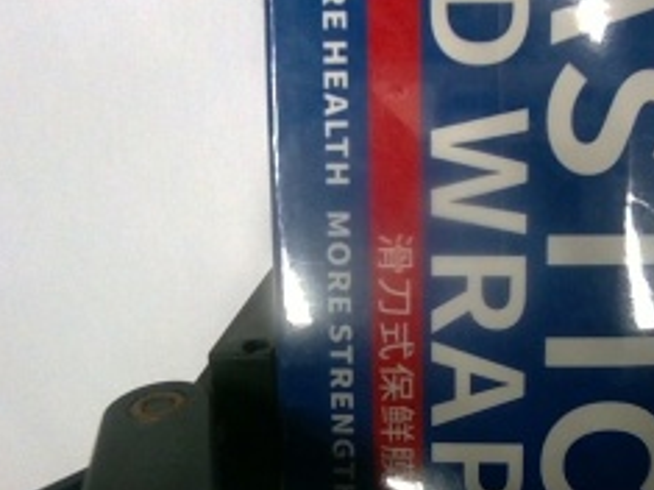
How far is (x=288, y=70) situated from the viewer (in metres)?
0.062

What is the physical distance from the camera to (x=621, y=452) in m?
0.058

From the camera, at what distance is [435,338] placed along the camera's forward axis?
59 millimetres

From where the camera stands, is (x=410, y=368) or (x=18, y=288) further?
(x=18, y=288)

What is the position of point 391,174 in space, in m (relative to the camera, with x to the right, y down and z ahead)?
(0.006, -0.007, 0.060)

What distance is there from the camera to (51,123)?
15.9cm

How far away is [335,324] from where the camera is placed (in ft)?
0.206

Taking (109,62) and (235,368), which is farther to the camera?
(109,62)

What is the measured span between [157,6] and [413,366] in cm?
12.2

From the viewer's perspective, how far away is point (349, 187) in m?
0.061

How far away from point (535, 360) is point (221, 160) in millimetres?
109

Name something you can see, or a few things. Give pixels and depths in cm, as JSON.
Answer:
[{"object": "box", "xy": [521, 271], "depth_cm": 5.7}]

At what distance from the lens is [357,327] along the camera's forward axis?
2.43 inches

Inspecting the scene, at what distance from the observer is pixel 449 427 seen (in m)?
0.061

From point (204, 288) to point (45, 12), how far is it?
7.4cm

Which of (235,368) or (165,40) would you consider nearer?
(235,368)

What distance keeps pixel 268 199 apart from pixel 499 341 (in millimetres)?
100

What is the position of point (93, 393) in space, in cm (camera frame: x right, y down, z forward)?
(-5.9, 3.8, 16.5)
